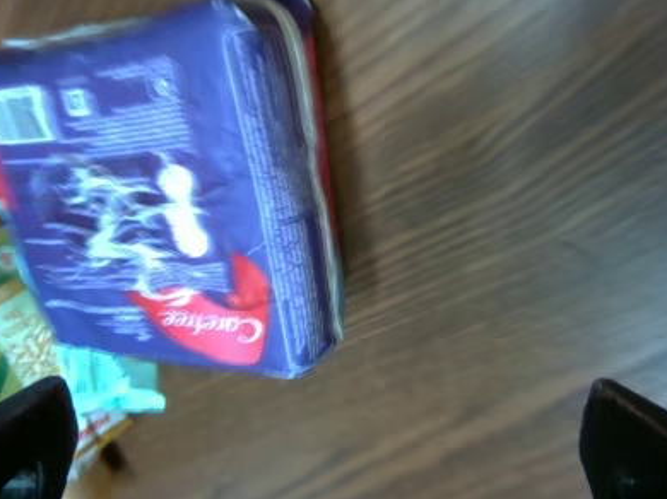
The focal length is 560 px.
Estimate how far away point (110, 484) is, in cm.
37.5
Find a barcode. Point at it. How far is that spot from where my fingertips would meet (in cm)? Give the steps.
Where the fingertips would meet: at (323, 409), depth ~ 9.5 cm
Barcode: at (12, 106), depth ~ 18.8 cm
Forward = object depth - fingertip depth = 18.8 - 9.5 = 9.3 cm
Right of the fingertips ~ -10.6 cm
Down from the fingertips ~ -6.9 cm
Total distance = sqrt(forward**2 + right**2 + down**2) = sqrt(9.3**2 + (-10.6)**2 + (-6.9)**2) = 15.7 cm
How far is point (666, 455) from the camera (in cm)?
7.2
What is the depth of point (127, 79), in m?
0.165
